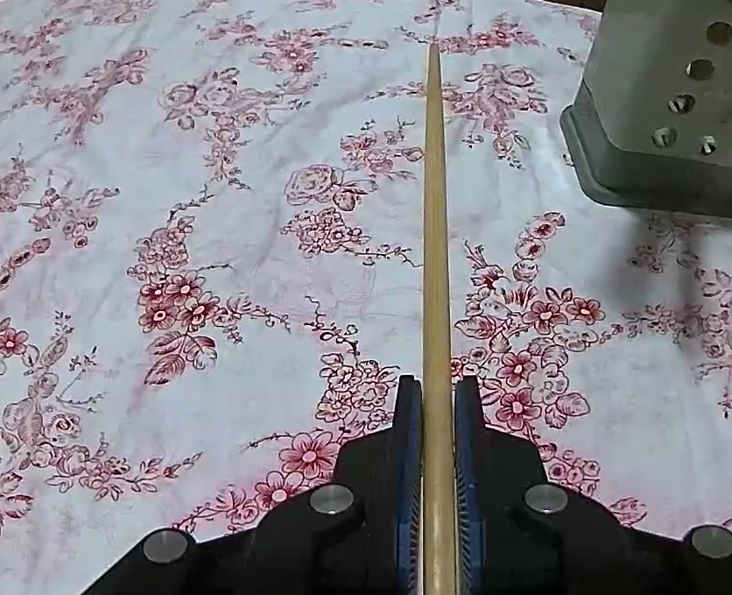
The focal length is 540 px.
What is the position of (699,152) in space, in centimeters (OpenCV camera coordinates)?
(11.6, -5.0, 15.9)

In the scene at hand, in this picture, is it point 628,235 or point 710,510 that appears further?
point 628,235

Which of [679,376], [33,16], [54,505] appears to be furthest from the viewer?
[33,16]

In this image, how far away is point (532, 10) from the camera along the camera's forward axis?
0.270 meters

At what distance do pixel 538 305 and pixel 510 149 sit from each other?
0.234 ft

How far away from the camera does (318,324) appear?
14.7 cm

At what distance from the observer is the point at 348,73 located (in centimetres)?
21.7

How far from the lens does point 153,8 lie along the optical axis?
255 mm

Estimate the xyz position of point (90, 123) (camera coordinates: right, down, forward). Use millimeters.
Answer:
(-116, -69, 195)

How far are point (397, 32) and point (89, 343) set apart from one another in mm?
197

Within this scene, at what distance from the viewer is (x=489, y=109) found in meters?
0.207

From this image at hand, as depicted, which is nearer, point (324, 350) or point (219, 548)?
point (219, 548)

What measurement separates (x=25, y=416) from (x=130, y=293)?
4.9 cm

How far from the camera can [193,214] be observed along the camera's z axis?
0.168 m

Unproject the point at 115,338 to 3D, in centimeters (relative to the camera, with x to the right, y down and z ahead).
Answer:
(-7.1, 1.2, 14.1)

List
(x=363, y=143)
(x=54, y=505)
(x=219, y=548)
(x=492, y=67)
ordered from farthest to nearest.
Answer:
(x=492, y=67)
(x=363, y=143)
(x=54, y=505)
(x=219, y=548)

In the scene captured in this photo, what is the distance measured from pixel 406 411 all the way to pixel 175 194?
113 mm

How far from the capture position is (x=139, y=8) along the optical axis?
0.255m

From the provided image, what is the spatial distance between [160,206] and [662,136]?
171 millimetres

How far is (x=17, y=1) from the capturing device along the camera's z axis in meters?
0.276

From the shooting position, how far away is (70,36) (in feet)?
0.783

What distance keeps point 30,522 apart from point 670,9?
22.1cm

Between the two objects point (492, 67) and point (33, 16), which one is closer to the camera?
point (492, 67)
